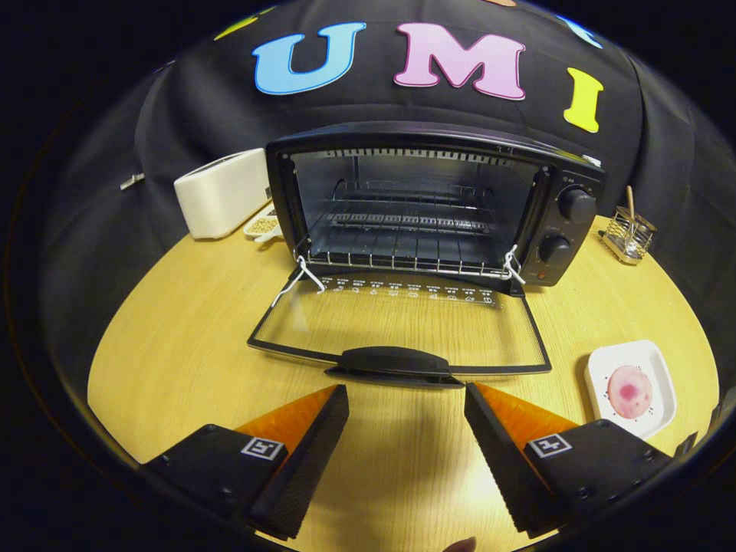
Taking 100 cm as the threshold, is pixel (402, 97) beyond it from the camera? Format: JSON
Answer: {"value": false}
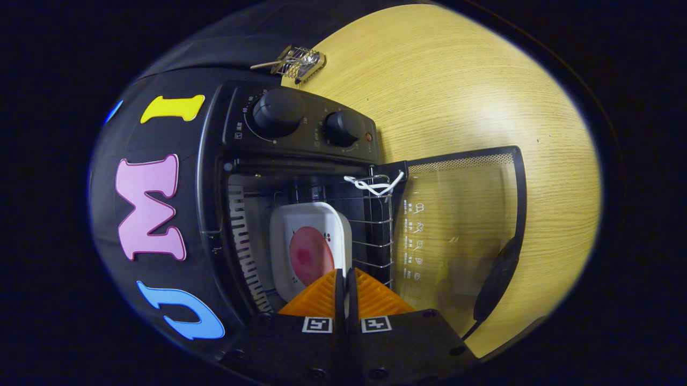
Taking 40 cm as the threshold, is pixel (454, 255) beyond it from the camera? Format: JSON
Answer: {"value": false}
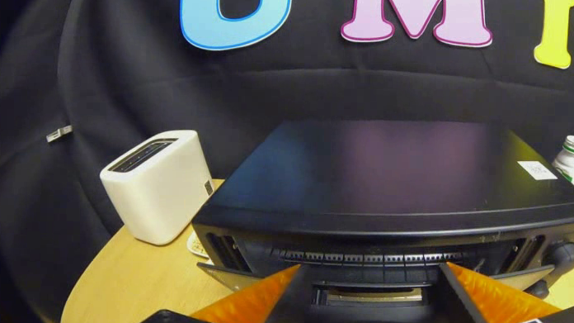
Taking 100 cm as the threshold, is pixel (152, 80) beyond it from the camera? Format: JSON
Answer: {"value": false}
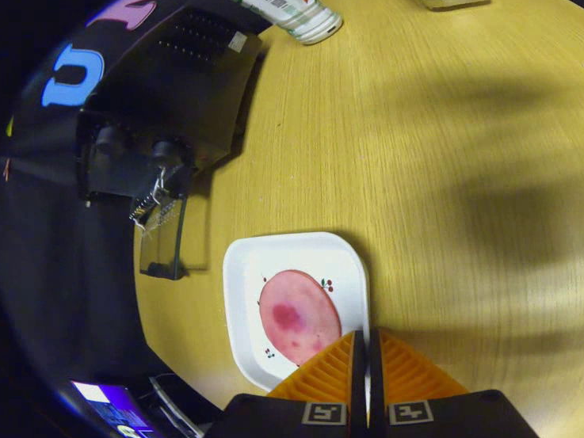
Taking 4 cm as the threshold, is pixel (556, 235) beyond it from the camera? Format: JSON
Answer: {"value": true}
